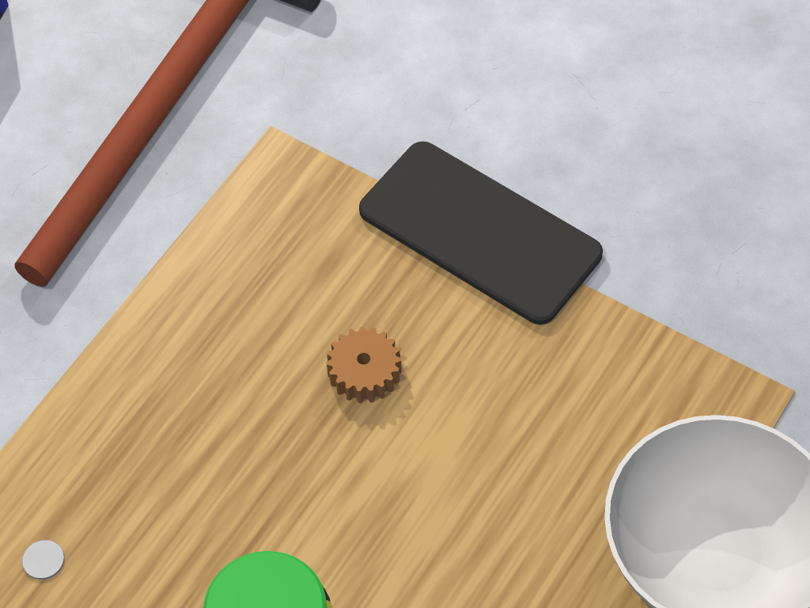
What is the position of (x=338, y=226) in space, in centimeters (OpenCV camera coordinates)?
(-4.4, -5.2, 124.4)

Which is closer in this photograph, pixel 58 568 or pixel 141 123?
pixel 58 568

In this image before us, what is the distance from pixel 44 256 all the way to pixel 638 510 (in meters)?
0.418

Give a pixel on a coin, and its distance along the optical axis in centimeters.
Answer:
(43, 560), 111.7 centimeters

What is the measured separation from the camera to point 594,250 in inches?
48.04

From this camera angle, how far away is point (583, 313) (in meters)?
1.204

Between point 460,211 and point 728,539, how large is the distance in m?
0.286

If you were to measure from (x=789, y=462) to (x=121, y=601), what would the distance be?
0.408 metres

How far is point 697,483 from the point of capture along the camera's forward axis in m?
1.129

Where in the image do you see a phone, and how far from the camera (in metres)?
[482,232], 1.230 metres

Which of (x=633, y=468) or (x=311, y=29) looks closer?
(x=633, y=468)

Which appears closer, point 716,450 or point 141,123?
point 716,450

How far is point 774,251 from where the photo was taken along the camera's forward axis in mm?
1229

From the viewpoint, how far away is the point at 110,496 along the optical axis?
114.1cm

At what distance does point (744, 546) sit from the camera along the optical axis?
3.643 ft

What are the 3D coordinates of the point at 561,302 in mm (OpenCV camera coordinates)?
(101, -1, 1200)

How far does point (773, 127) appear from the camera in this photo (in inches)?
50.52

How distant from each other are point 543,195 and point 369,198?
0.118 meters

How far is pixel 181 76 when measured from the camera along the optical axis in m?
1.290
